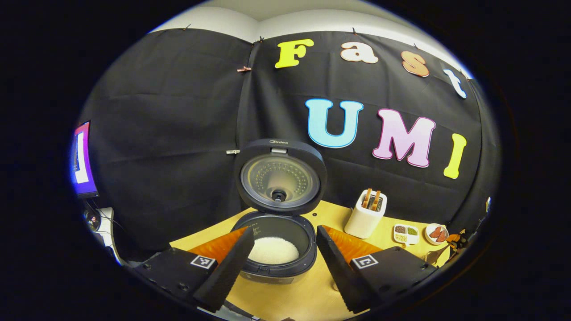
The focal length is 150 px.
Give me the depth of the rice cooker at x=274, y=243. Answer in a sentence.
The depth is 38.9 centimeters.

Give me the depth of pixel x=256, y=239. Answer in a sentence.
The depth is 39.6 centimeters.

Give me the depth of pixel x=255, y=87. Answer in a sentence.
The depth is 89.7 centimeters.

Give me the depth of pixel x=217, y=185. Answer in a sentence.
The depth is 92.3 centimeters.

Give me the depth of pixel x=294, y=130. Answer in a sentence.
The depth is 85.5 centimeters.

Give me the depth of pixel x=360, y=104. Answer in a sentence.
The depth is 63.7 centimeters.

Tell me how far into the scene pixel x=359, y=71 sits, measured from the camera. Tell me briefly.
Close to 57.5 centimeters.

